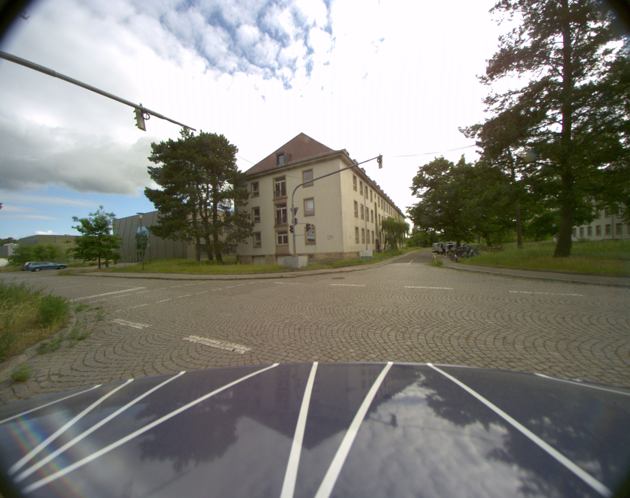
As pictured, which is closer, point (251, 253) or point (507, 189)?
point (507, 189)

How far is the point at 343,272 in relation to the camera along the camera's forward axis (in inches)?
617

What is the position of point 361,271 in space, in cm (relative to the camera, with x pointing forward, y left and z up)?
(1639, -333, -151)

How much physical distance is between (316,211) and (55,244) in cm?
9223

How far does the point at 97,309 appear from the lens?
24.3 ft

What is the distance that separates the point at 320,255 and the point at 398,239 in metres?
20.0

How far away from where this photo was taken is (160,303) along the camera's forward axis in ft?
25.5

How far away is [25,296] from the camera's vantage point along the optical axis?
6.77 m

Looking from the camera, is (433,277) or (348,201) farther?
(348,201)

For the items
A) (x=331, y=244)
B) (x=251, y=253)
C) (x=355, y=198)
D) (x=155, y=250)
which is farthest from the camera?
(x=155, y=250)

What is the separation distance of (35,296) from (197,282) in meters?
7.30

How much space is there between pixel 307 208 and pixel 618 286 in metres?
23.6

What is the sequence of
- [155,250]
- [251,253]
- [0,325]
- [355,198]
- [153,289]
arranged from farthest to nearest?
1. [155,250]
2. [251,253]
3. [355,198]
4. [153,289]
5. [0,325]

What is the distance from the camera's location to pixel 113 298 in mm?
9082

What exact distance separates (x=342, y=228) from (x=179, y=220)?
66.3ft

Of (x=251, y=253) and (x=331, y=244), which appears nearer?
(x=331, y=244)

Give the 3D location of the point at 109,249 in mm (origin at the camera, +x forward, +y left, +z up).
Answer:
(28406, 26594, 207)

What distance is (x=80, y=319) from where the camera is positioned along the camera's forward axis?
20.5ft

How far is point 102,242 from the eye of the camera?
2625 centimetres

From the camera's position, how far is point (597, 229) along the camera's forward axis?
1866 inches

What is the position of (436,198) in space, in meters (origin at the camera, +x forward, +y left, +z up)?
(26.27, -14.29, 6.28)

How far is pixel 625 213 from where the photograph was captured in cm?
1156

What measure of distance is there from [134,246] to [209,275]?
4376 centimetres
